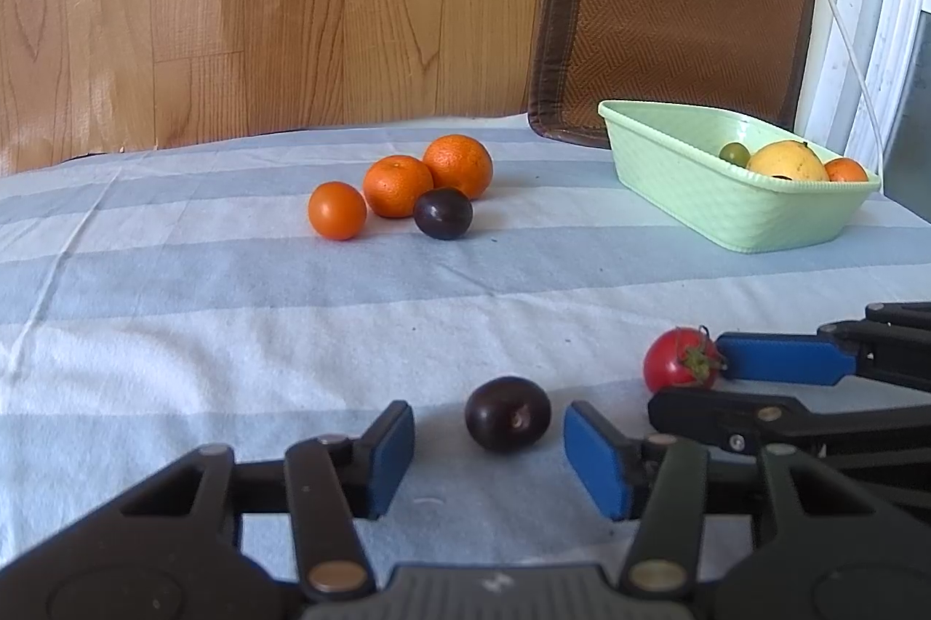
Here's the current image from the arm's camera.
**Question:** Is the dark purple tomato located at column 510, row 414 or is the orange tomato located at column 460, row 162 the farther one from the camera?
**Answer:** the orange tomato

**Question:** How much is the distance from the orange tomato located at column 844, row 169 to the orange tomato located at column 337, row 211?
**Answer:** 13.1 inches

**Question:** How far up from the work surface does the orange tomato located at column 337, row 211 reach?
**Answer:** 1.0 inches

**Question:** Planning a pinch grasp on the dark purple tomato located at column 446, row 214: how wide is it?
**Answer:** 1.2 inches

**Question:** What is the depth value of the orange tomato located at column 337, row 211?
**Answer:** 10.0 inches

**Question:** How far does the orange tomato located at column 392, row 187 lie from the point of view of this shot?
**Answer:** 11.0 inches

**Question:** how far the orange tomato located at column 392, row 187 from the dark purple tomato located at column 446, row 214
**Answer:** 1.4 inches

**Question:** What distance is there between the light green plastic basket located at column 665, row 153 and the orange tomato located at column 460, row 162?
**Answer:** 4.9 inches

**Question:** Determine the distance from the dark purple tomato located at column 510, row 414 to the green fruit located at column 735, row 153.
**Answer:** 14.2 inches

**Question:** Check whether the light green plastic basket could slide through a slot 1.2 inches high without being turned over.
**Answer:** nope

